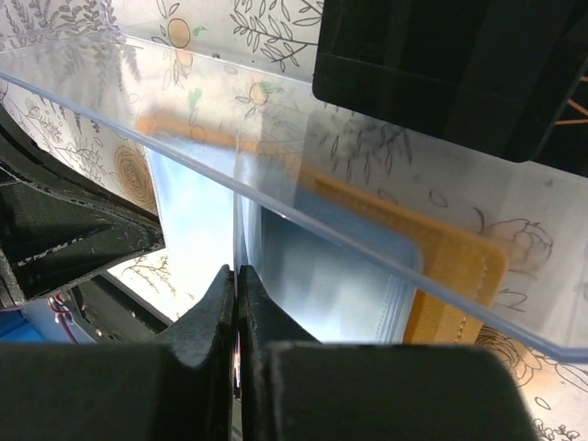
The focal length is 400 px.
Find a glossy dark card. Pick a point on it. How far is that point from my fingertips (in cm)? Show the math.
Where the fingertips would meet: pixel (237, 274), depth ≈ 14.9 cm
Glossy dark card: pixel (461, 69), depth ≈ 8.2 cm
Ahead = object depth - fingertip depth = 8.2 - 14.9 = -6.7 cm
Right of the fingertips ≈ 4.7 cm
Down from the fingertips ≈ -5.1 cm
Straight-line distance = sqrt(ahead^2 + right^2 + down^2) = sqrt((-6.7)^2 + 4.7^2 + (-5.1)^2) = 9.6 cm
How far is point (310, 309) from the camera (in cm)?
16.4
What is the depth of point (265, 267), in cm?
17.0
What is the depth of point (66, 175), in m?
0.195
